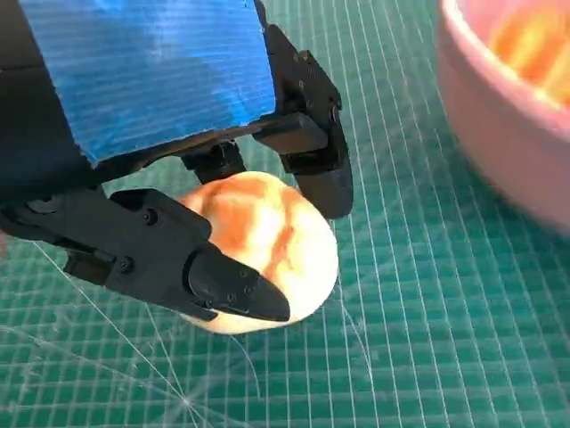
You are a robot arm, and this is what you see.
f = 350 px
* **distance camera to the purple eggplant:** not in view
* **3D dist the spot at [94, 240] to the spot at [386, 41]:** 26.7 cm
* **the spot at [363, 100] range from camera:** 24.1 cm
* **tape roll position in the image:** not in view
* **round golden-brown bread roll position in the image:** [267, 246]
